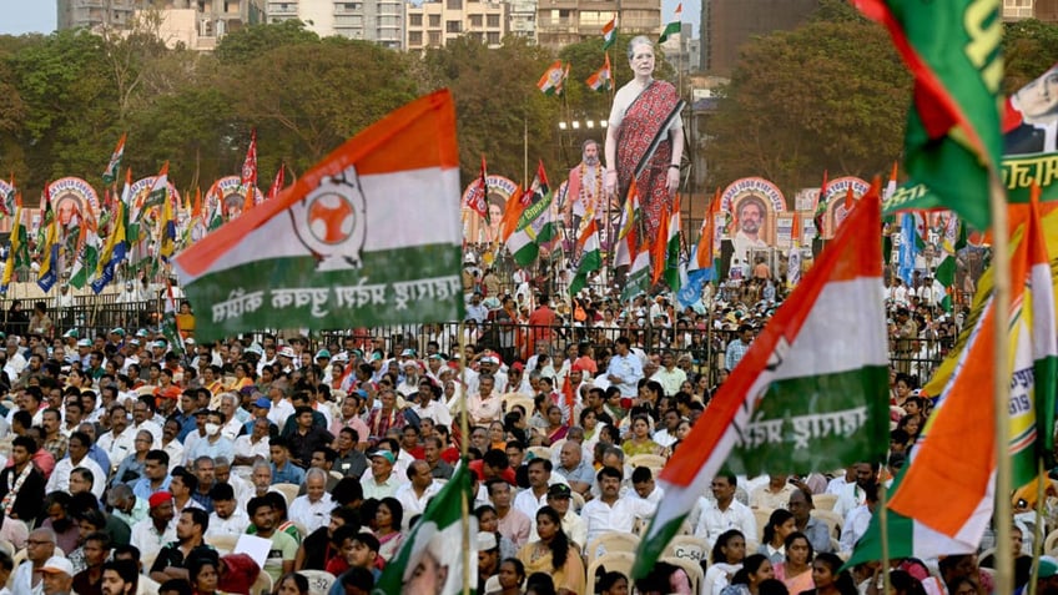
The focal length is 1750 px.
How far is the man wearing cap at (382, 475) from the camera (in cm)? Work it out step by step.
Edges: (380, 450), (380, 499)
Real span ≈ 33.5 cm
Span in the image = 499 - 450 = 49 px
Distance from the camera = focal length × real span / span in the image = 1750 × 33.5 / 49 = 1196.4 cm
